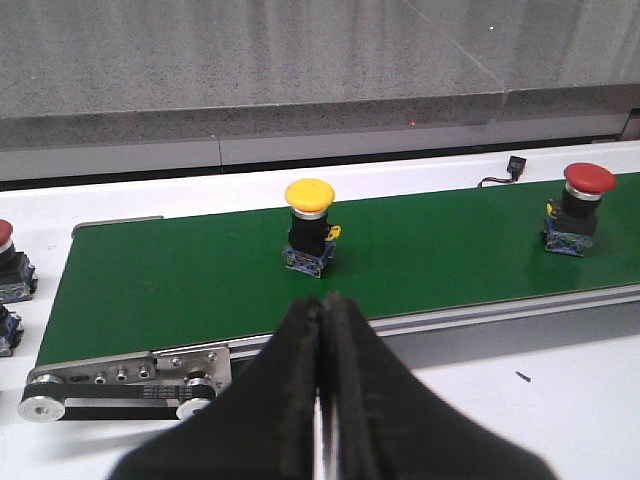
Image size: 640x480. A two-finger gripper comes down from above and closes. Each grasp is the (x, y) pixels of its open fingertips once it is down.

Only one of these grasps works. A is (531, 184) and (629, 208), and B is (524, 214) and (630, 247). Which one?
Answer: A

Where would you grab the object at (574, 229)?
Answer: [[541, 200], [618, 213]]

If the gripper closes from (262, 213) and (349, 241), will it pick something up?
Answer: Yes

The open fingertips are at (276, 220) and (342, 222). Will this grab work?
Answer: Yes

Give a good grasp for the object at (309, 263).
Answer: [[278, 211], [342, 231]]

